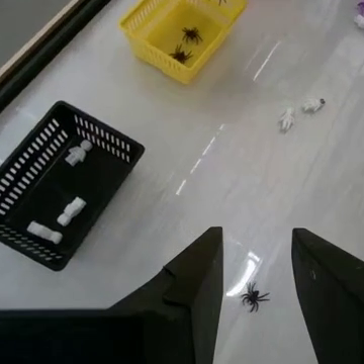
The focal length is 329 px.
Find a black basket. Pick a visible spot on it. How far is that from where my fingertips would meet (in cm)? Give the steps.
Where the fingertips would meet: pixel (259, 242), depth ≈ 11.0 cm
Black basket: pixel (55, 187), depth ≈ 37.8 cm
Forward = object depth − fingertip depth = 37.8 − 11.0 = 26.8 cm
Right of the fingertips ≈ -21.3 cm
Down from the fingertips ≈ -1.6 cm
Total distance = √(forward² + right² + down²) = √(26.8² + (-21.3)² + (-1.6)²) = 34.3 cm
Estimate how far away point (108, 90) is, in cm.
43.6
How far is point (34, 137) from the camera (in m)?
0.347
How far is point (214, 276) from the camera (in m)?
0.079
